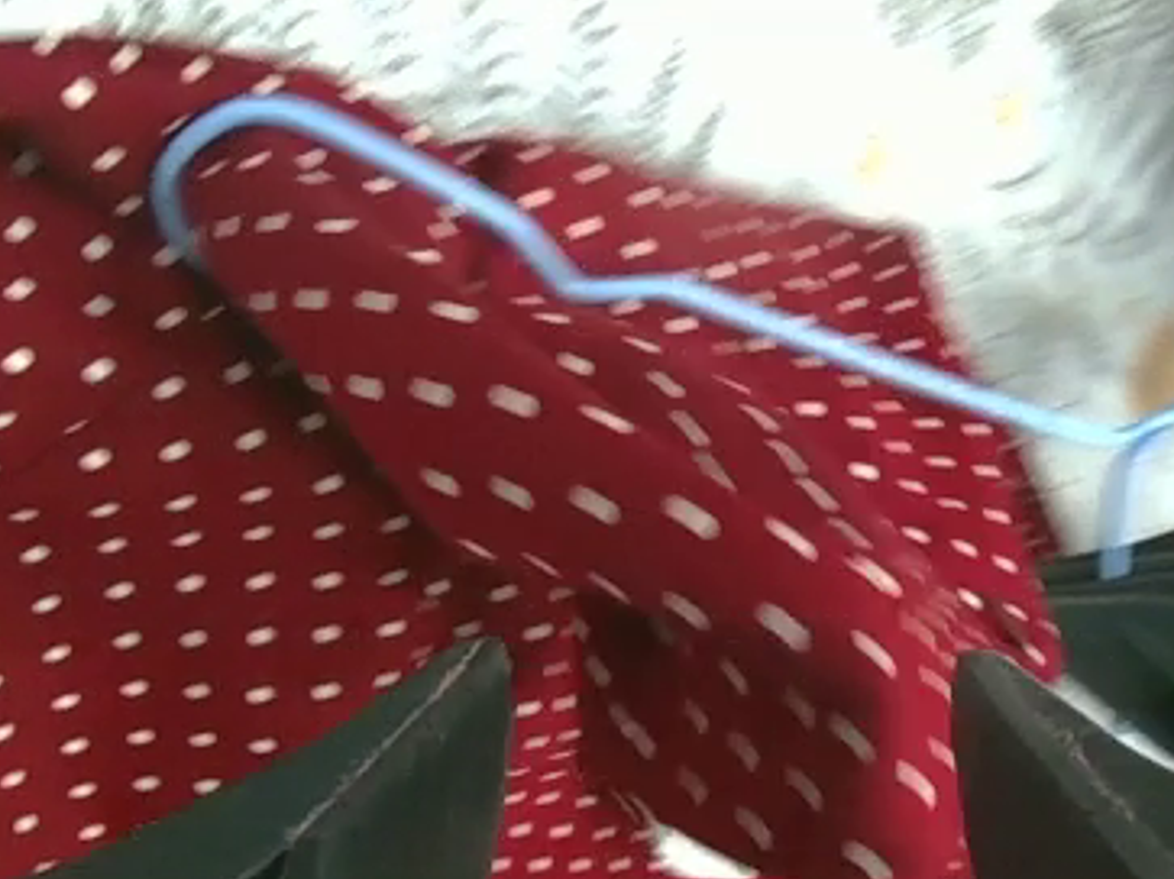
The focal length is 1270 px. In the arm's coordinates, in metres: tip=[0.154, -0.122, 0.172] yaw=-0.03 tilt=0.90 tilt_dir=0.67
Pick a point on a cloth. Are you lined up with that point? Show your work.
Cloth: at (98, 521)
Going straight down, the gripper lands at: (207, 425)
Offset right in the image ≈ -0.023 m
Offset up in the image ≈ -0.016 m
Image right, in the arm's axes = (cos(yaw), sin(yaw)) = (cos(-0.03), sin(-0.03)) = (1.000, -0.030)
Image up, in the arm's axes = (-sin(yaw), cos(yaw)) = (0.030, 1.000)
Move = offset right × image right + offset up × image up = -0.023 × (1.000, -0.030) + (-0.016) × (0.030, 1.000) = (-0.023, -0.015) m
Goal = tip + move = (0.154, -0.122) + (-0.023, -0.015) = (0.131, -0.137) m
Length of the move = √((-0.023)² + (-0.015)²) = 0.027 m
Lined up (within 0.02 m)? 0.027 ≥ 0.02, so no
